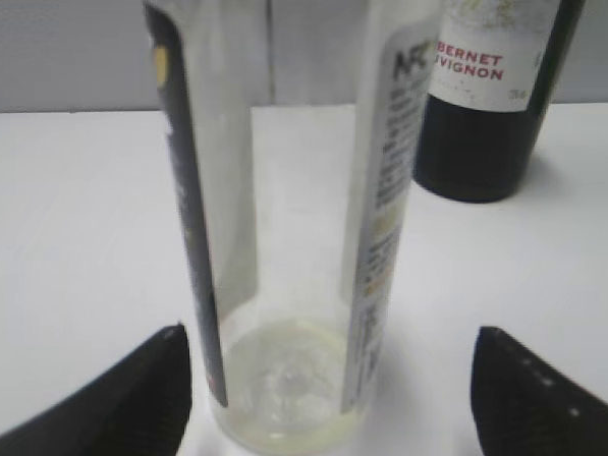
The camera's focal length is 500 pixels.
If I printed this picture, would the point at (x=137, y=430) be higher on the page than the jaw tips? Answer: no
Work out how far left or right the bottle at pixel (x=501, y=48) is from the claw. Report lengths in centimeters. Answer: 6.6 centimeters right
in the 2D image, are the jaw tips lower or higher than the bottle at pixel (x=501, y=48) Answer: lower
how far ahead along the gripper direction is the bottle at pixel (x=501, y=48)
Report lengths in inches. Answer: ~4.2 inches
